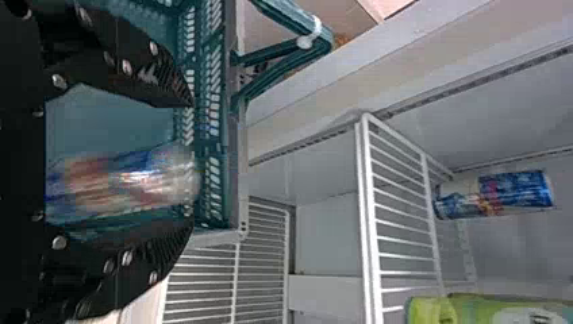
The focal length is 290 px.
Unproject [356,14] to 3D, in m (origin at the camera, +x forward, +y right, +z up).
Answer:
(1.100, 0.245, 0.553)

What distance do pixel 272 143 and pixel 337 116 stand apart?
117 mm

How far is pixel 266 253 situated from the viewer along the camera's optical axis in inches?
30.19

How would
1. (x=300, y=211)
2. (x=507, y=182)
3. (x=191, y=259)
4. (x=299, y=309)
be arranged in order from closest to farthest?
(x=507, y=182), (x=191, y=259), (x=299, y=309), (x=300, y=211)

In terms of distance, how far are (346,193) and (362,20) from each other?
0.756m

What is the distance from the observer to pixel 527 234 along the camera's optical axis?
471 mm

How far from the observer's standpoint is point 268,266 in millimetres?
760

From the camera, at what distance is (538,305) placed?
244mm

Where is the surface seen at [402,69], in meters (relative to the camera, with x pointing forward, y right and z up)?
(0.278, 0.105, 0.087)

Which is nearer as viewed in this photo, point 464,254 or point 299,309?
point 464,254

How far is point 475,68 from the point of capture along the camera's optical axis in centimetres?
27.2

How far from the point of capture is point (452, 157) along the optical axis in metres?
0.480

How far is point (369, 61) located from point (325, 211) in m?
0.557

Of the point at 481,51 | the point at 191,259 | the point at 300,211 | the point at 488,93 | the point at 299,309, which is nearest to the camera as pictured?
the point at 481,51

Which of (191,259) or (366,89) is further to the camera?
(191,259)

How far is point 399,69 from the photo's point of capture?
0.278 metres

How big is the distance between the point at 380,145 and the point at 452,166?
0.219m

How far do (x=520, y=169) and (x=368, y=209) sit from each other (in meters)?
0.369

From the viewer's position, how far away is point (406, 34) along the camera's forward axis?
25.1 centimetres

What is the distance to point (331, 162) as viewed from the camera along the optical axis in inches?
19.96

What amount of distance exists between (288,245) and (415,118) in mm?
573

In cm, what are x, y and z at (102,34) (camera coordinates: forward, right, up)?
(11.4, -7.4, 5.0)

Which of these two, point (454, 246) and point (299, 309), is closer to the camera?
point (454, 246)
